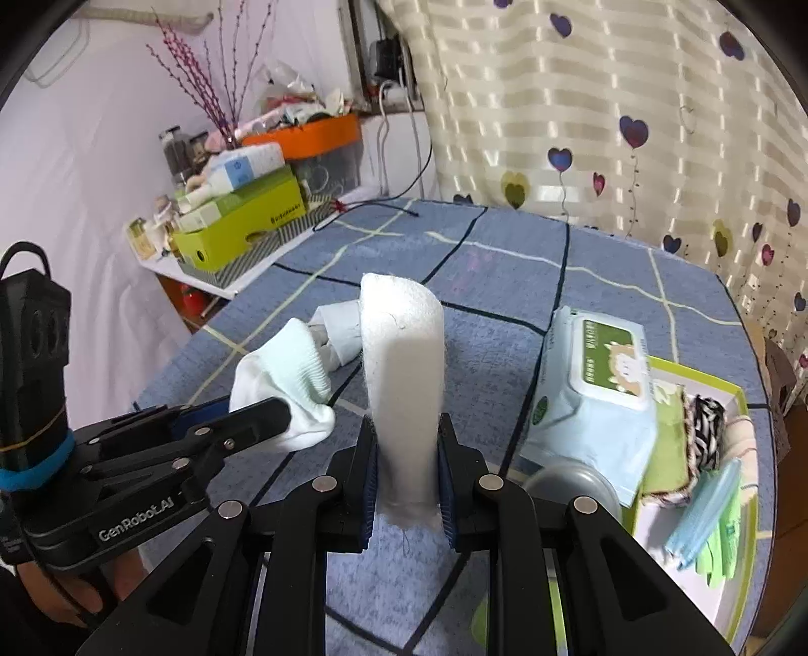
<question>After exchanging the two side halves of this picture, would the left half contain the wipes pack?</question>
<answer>yes</answer>
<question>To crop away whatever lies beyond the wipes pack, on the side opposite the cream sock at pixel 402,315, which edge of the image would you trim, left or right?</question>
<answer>right</answer>
